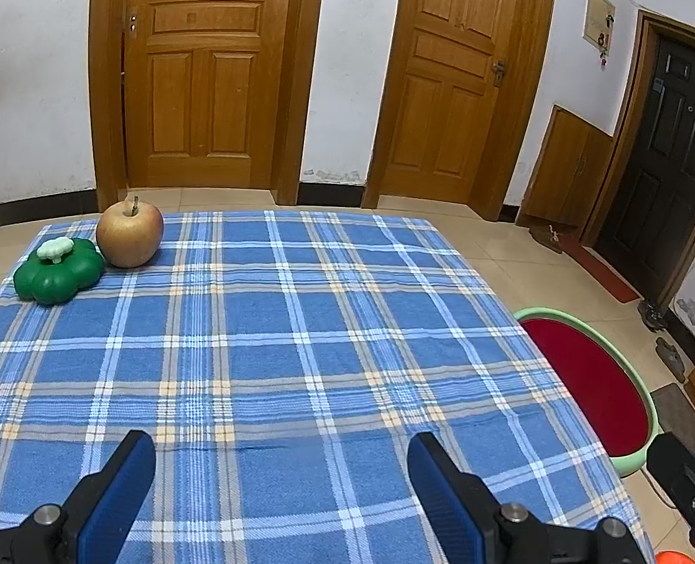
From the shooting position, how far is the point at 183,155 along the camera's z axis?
179.5 cm

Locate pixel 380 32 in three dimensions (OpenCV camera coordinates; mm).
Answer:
(200, -1170, 1514)

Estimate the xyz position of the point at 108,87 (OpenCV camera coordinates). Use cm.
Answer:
(-99.4, -91.6, 129.5)

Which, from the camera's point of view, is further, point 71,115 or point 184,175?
point 184,175

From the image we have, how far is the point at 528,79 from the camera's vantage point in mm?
1856

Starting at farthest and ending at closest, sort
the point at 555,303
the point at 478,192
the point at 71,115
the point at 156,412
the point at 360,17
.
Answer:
the point at 478,192 > the point at 555,303 > the point at 360,17 > the point at 71,115 > the point at 156,412

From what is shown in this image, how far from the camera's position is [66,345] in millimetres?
239

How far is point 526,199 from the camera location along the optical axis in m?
2.362

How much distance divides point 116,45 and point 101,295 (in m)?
1.680

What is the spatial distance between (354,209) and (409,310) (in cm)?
169.2

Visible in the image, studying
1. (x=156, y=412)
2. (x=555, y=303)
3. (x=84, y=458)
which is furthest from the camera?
(x=555, y=303)

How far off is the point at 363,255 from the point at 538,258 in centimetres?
198.3

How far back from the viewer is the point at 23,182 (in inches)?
51.15

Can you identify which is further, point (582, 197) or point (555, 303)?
point (582, 197)

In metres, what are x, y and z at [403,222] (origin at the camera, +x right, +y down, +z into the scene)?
(0.083, -0.088, 0.550)

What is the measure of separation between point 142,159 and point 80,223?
1.628m

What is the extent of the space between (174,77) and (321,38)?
0.733 meters

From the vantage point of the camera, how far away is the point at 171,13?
1.366 m

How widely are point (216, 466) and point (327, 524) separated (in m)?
0.074

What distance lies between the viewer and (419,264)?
0.451 metres

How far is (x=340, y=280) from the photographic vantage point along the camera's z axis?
385 millimetres

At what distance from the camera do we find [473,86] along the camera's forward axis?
202.5cm

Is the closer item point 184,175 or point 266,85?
point 266,85
